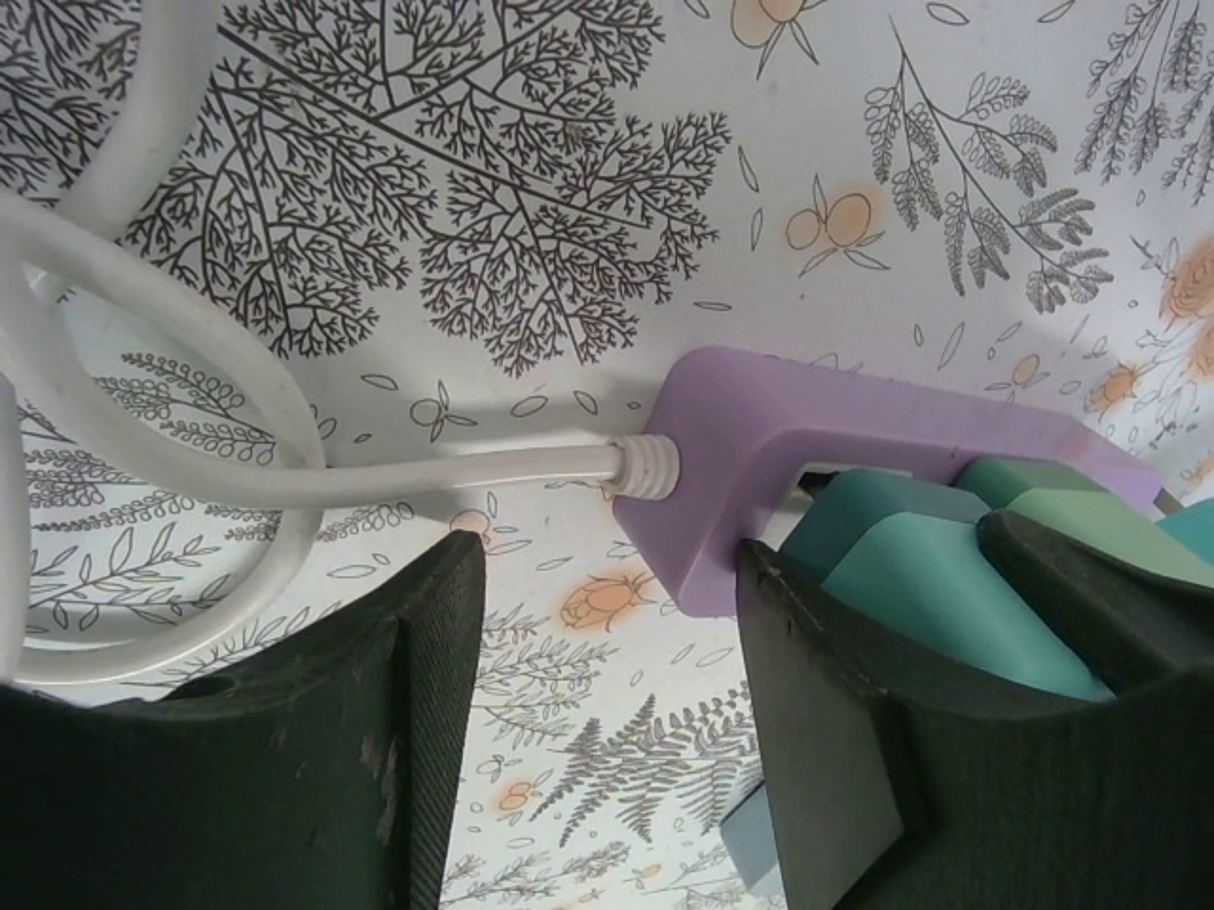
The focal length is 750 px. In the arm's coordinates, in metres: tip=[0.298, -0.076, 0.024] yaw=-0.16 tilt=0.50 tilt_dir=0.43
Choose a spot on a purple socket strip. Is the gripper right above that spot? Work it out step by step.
Purple socket strip: at (752, 418)
Spot straight below the gripper: (568, 494)
Offset right in the image ≈ 0.027 m
Offset up in the image ≈ 0.028 m
Image right, in the arm's axes = (cos(yaw), sin(yaw)) = (cos(-0.16), sin(-0.16)) = (0.987, -0.159)
Image up, in the arm's axes = (-sin(yaw), cos(yaw)) = (0.159, 0.987)
Move = offset right · image right + offset up · image up = 0.027 · (0.987, -0.159) + 0.028 · (0.159, 0.987) = (0.031, 0.023) m
Goal = tip + move = (0.298, -0.076) + (0.031, 0.023) = (0.329, -0.053) m
Length of the move = √(0.031² + 0.023²) = 0.039 m
Lined up (within 0.02 m)? 0.039 ≥ 0.02, so no
